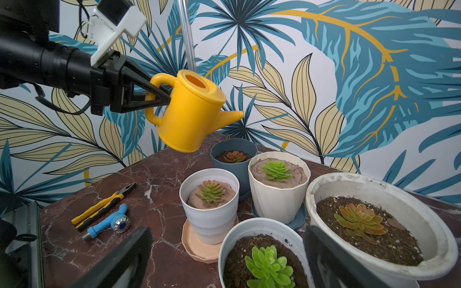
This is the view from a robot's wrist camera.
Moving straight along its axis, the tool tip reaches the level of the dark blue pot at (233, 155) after 342 millimeters.
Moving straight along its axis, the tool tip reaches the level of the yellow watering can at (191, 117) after 206 millimeters.
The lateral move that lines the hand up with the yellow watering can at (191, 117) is 62 millimeters left.
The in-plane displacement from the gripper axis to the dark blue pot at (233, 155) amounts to 16 millimeters right and 157 millimeters down.
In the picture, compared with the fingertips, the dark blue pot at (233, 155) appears higher.
